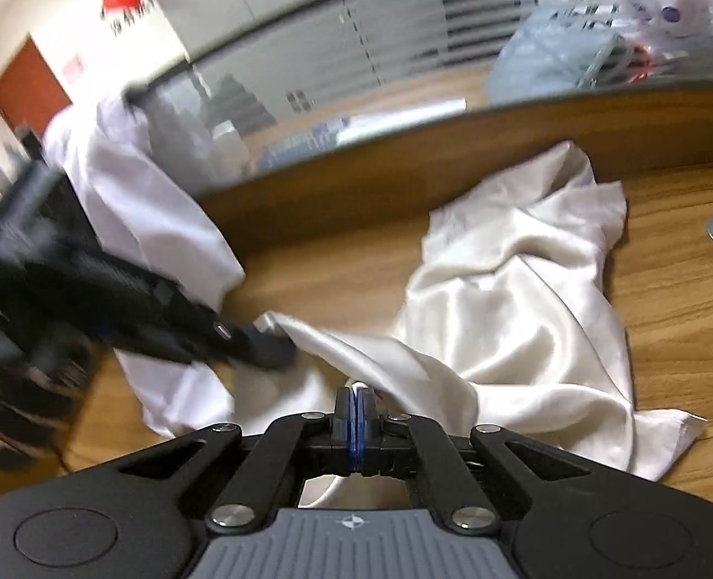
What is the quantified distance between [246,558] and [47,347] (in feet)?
0.666

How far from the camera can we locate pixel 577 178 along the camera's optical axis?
48.4 cm

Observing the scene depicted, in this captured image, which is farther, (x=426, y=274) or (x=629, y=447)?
(x=426, y=274)

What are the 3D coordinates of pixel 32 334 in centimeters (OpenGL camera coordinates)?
(-17.8, -2.4, -17.2)

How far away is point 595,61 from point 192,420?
0.730m

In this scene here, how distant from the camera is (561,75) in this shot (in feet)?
1.455

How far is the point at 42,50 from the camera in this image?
230.7cm

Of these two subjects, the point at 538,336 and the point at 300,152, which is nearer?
the point at 538,336

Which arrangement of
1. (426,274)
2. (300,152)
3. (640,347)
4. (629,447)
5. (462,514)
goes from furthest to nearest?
(300,152)
(426,274)
(640,347)
(629,447)
(462,514)

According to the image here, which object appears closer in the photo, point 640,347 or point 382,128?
point 640,347

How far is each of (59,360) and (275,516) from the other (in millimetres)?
195

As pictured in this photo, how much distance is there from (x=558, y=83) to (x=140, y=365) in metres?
0.697

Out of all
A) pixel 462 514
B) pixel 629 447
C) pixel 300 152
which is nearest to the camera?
pixel 462 514

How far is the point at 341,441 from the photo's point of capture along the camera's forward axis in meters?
0.092

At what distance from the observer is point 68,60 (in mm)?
2422

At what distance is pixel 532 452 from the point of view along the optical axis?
0.075m

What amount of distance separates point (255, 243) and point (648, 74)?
27.74 inches

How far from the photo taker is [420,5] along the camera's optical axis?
0.412 m

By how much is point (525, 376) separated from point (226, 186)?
0.537m

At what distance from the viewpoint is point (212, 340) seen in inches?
8.31

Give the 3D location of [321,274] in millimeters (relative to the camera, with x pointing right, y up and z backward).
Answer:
(-53, 23, -619)

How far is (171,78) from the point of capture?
1.685 feet

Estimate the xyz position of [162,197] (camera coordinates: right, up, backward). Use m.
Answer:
(-0.268, 0.128, -0.512)
